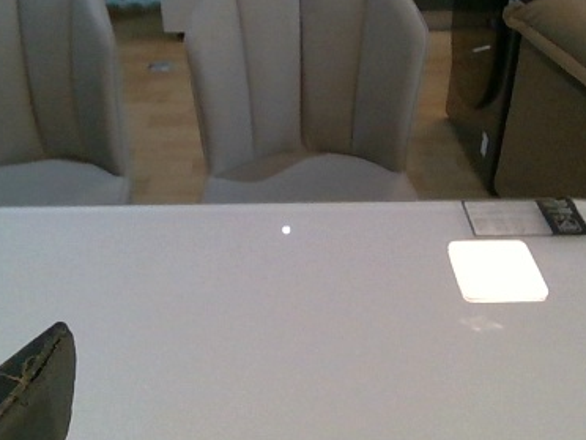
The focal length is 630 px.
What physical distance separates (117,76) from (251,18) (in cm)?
29.0

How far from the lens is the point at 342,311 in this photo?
630 millimetres

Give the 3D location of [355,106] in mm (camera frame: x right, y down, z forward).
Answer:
(121, -223, 1232)

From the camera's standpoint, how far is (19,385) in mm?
82

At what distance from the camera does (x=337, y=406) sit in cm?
53.1

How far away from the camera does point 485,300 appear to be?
0.644 m

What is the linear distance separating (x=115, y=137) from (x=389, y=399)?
906mm

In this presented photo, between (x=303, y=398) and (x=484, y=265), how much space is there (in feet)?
0.886

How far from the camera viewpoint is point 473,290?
2.156ft

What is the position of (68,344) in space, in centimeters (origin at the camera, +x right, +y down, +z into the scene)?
(-3.5, 1.9, 9.7)

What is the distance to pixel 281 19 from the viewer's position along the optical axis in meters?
1.148

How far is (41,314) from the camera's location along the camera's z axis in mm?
628

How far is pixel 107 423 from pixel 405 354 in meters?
0.268

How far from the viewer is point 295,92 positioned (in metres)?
1.228

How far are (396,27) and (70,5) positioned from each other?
23.63 inches

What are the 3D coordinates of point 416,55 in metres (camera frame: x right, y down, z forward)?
(0.220, -0.293, 1.120)

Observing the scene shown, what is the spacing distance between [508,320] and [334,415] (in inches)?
8.30

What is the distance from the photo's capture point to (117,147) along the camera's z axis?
4.189 ft
